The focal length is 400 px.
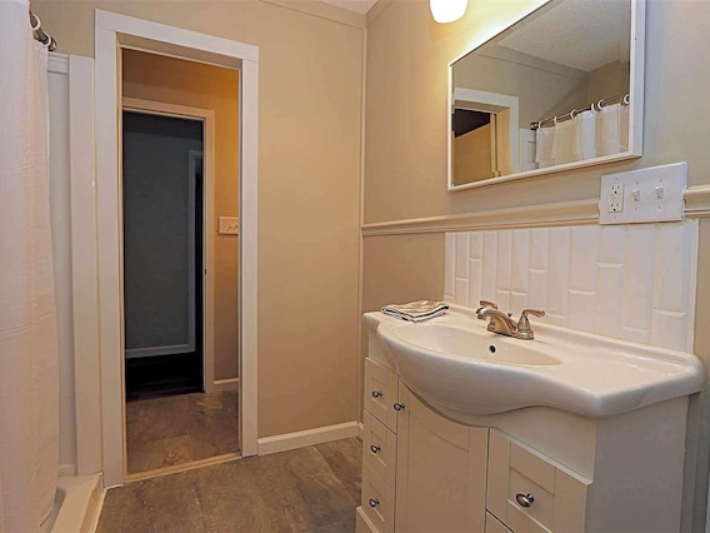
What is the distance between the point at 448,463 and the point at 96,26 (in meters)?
2.08

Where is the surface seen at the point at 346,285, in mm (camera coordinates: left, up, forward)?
(48, -110, 2240)

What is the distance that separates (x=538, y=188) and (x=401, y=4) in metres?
1.25

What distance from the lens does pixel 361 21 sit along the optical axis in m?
2.18

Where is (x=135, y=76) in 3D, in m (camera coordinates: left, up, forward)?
(1.44, 1.24, 2.56)

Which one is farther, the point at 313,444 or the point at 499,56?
the point at 313,444

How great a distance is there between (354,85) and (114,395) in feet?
6.41

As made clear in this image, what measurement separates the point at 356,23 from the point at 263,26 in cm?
53

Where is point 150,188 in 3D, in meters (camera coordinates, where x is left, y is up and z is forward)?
(2.03, 0.77, 3.86)

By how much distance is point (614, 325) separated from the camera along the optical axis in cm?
98

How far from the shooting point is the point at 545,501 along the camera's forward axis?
0.76m

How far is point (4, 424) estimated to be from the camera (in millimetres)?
1012

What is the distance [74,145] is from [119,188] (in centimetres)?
23

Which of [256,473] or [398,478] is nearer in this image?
[398,478]

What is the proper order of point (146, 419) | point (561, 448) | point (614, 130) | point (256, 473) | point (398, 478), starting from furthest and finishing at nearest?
point (146, 419), point (256, 473), point (398, 478), point (614, 130), point (561, 448)

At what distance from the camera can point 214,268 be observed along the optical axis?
2.86m

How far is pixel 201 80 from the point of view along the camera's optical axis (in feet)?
8.96

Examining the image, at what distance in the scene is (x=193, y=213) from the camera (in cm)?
401

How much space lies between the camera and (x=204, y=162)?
2.82m

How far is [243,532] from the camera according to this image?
58.1 inches

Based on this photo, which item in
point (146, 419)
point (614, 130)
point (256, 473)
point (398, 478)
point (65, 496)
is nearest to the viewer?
point (614, 130)

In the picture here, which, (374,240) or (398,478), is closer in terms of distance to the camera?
(398,478)

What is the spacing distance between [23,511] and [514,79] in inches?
75.1
